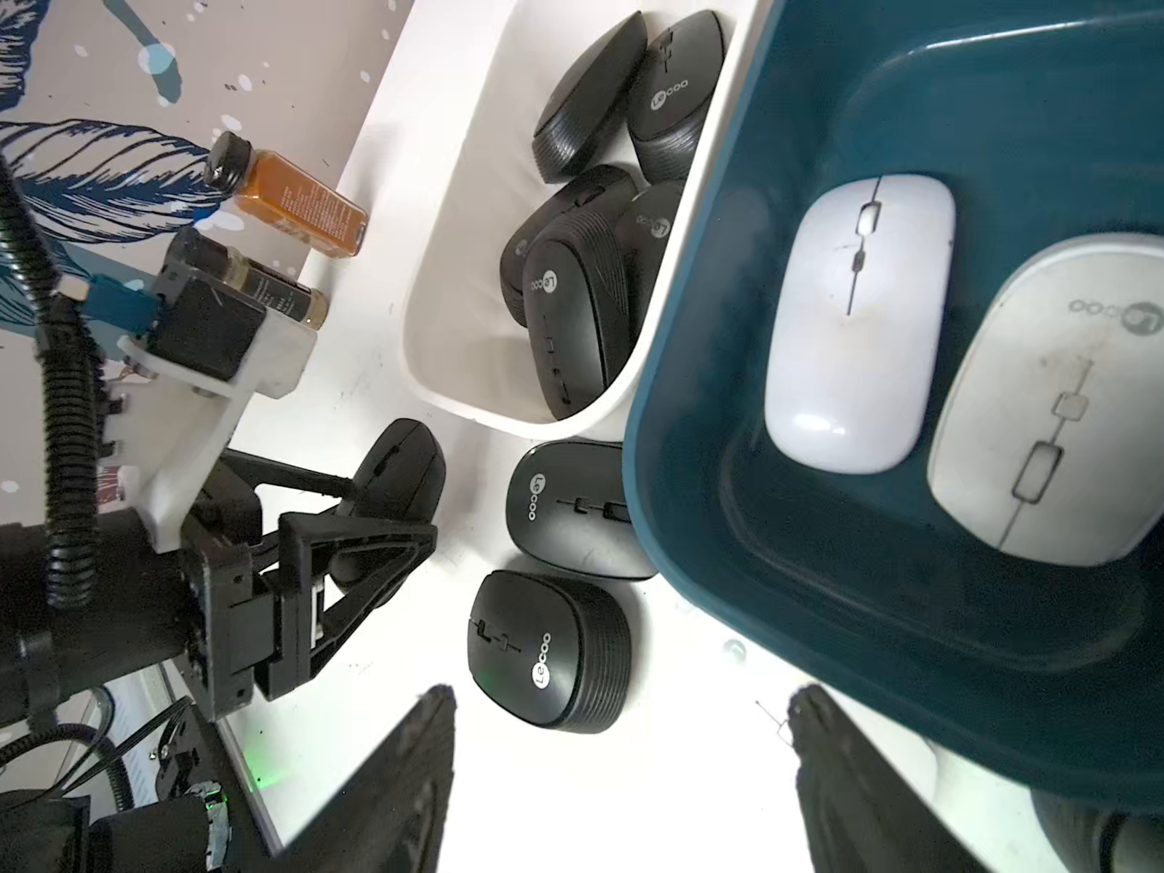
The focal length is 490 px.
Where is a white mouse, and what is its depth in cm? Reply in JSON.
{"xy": [858, 319], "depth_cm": 17.7}
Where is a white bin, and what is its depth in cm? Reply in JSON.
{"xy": [470, 365], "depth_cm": 28.6}
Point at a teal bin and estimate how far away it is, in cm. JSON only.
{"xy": [1130, 683], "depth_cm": 12.9}
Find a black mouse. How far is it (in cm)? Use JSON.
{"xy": [548, 628], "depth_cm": 21.3}
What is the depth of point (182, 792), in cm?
36.6
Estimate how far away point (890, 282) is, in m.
0.174
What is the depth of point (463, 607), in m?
0.283
